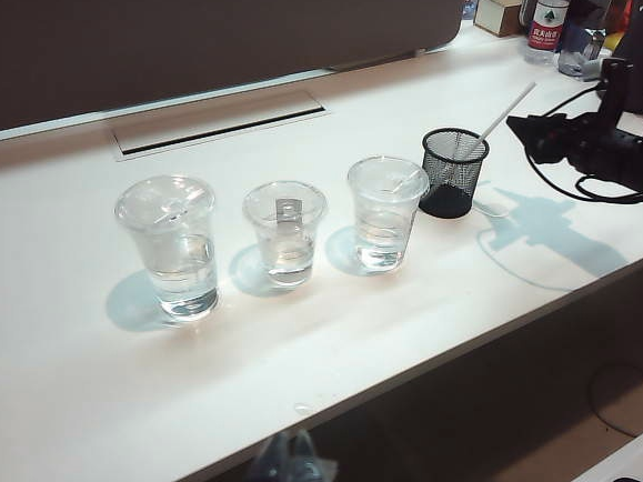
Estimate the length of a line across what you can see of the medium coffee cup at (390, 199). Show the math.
Physical span ≈ 14.0 cm
Edges: (385, 155), (399, 264)
Apparent span = √((399 - 385)² + (264 - 155)²) = 110 px
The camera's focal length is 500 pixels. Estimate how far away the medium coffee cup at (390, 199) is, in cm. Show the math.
Distance = focal length · physical span / apparent span = 500 · 14.0 / 110 = 63.6 cm
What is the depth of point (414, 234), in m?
0.71
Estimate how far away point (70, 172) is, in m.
0.80
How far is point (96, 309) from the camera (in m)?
0.59
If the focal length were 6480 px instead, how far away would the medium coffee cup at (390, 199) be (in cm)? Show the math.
Distance = focal length · physical span / apparent span = 6480 · 14.0 / 110 = 824.7 cm
